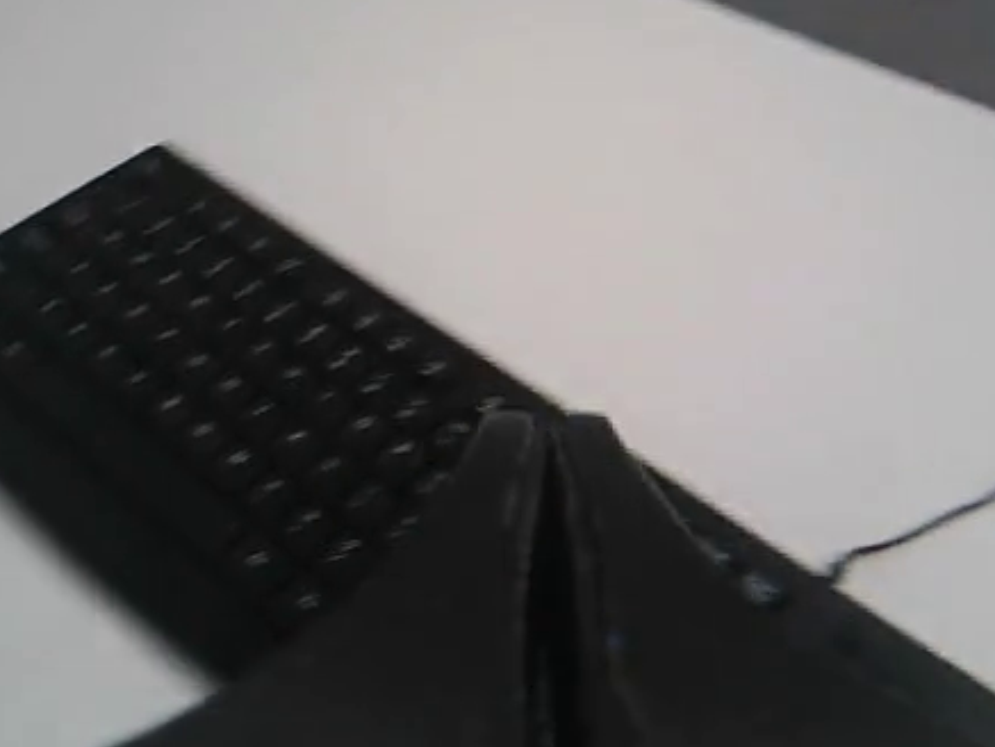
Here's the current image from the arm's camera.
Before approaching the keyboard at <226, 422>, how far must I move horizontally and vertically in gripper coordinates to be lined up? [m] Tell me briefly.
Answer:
Move 0.110 m to the left and 0.133 m down.
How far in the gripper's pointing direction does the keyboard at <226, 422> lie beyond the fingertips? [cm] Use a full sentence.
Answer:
The fingertips would come level with the keyboard at <226, 422> after a forward move of 26.2 cm.
